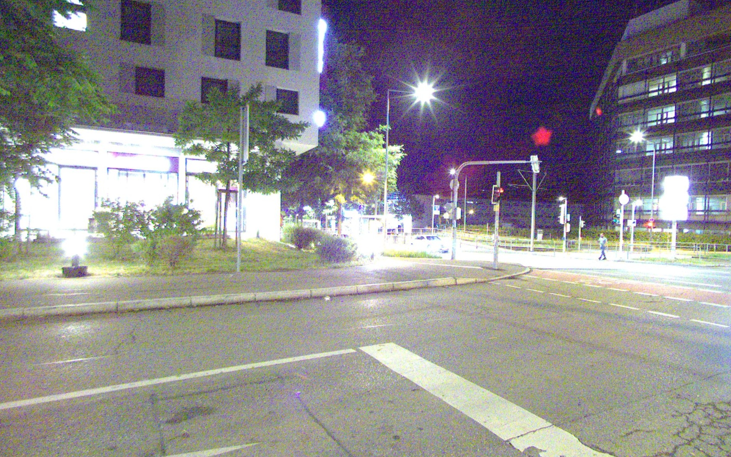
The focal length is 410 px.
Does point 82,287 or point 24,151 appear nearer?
point 82,287

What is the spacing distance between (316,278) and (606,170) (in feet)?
219

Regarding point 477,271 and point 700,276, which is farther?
point 700,276

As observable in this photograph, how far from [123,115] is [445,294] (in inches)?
678

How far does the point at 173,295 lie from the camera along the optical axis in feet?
22.0

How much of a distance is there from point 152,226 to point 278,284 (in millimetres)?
5960

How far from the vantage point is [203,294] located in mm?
6921

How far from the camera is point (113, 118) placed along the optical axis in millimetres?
18182

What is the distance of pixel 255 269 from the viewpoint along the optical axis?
378 inches

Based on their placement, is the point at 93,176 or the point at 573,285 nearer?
the point at 573,285

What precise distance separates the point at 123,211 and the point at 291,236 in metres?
7.24

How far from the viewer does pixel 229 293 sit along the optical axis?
721cm

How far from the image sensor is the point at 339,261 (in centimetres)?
1152

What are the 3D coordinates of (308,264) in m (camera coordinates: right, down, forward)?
(-1.51, 0.92, 10.86)

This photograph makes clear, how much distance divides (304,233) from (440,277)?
8638 millimetres

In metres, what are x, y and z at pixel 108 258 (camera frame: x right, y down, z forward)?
(-6.43, 0.72, 10.22)

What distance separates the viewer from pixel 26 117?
31.3ft

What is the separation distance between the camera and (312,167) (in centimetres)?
3634

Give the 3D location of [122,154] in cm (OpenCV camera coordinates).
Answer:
(-1095, -320, 1838)

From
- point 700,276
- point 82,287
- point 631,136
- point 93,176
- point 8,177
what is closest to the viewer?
point 82,287

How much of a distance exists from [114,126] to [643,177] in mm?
61302

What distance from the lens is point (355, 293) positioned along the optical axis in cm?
827

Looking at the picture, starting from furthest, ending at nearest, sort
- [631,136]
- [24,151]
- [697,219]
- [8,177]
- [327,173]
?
[631,136] → [697,219] → [327,173] → [24,151] → [8,177]
